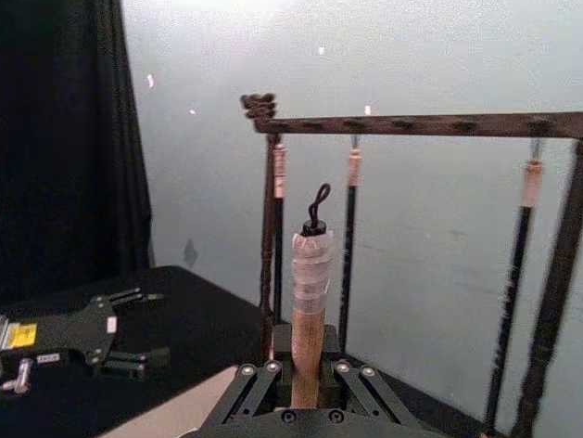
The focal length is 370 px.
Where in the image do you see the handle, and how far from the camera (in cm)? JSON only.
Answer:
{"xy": [309, 285], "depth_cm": 12.3}

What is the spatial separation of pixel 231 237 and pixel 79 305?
329mm

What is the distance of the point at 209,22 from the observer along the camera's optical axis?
672 millimetres

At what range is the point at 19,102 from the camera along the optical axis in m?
0.800

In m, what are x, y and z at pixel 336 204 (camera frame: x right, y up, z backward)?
(0.066, 0.021, -0.536)

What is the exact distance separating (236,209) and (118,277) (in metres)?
0.360

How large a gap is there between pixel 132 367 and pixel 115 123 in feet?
2.438

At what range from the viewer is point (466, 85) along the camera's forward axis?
38.5 cm

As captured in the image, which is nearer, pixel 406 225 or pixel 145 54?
pixel 406 225

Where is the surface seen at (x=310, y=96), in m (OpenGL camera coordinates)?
(0.027, 0.179, -0.536)

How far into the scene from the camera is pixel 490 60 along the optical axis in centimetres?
36.6

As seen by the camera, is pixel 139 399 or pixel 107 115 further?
pixel 107 115

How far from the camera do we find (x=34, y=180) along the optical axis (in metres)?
0.833

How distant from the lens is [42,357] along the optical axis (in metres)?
0.340

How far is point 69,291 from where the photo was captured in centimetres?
77.7

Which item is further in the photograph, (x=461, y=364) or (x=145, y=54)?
(x=145, y=54)

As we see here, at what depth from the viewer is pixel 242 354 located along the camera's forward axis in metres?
0.550

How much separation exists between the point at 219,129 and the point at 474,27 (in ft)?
1.540
